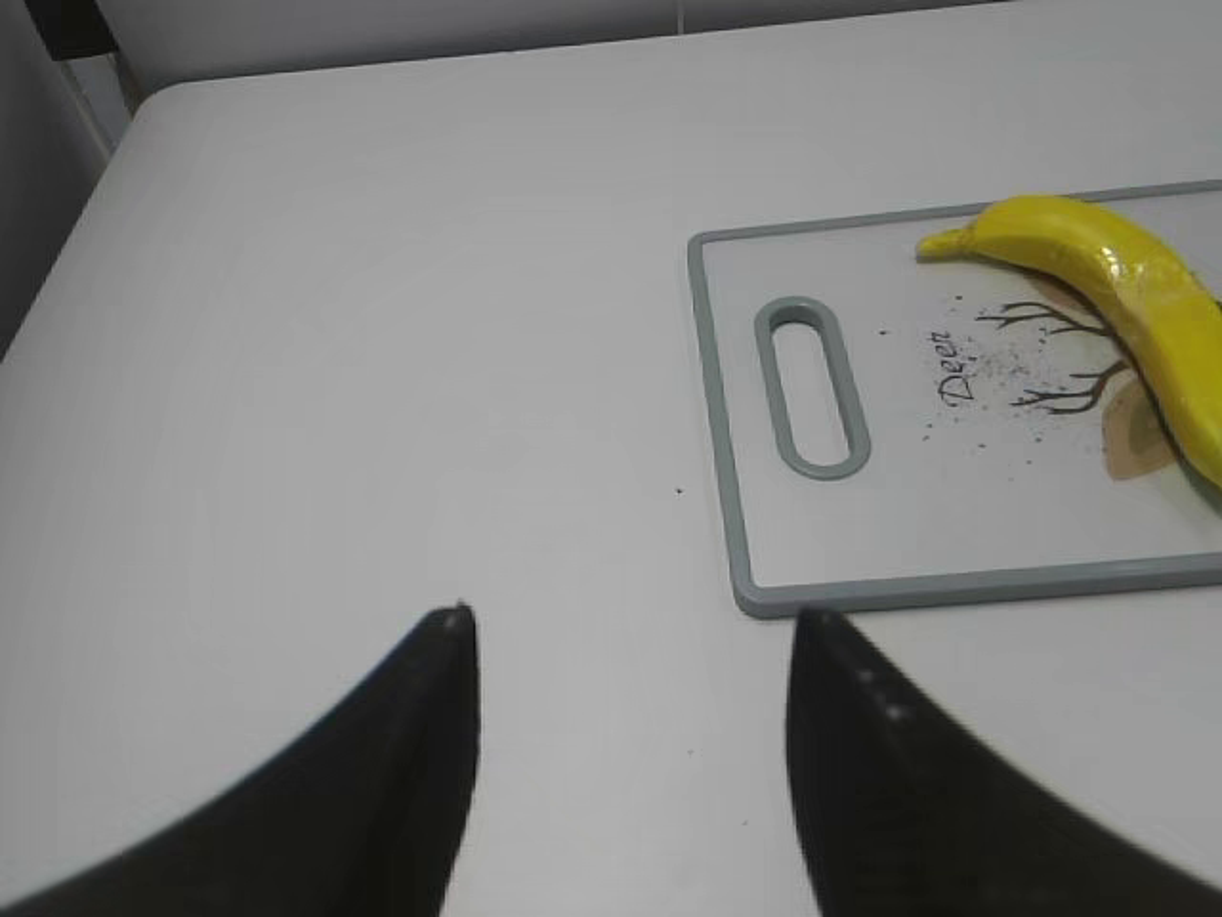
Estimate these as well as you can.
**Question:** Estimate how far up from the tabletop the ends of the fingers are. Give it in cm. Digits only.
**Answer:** 22.4

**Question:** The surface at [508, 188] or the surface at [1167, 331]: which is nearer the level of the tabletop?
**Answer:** surface at [508, 188]

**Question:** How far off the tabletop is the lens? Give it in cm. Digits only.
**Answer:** 33.8

